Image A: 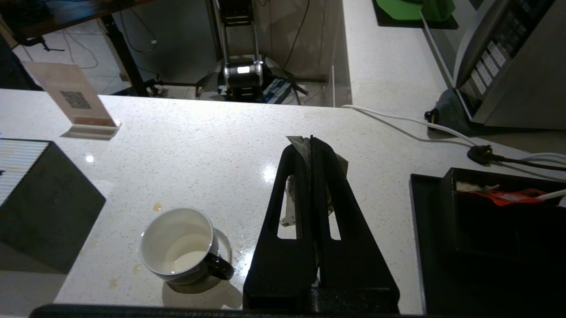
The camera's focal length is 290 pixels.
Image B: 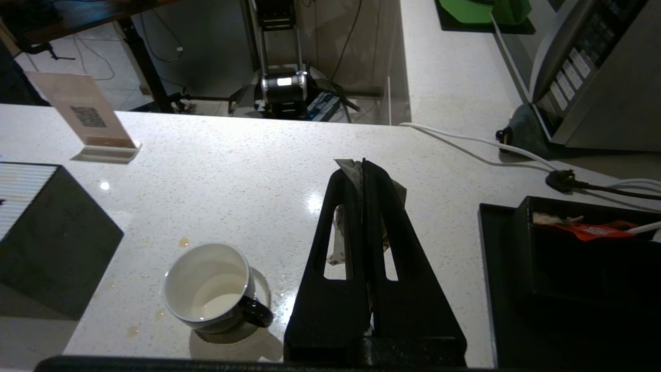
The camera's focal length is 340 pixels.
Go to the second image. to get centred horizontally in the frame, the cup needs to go right.
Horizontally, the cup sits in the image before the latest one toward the left.
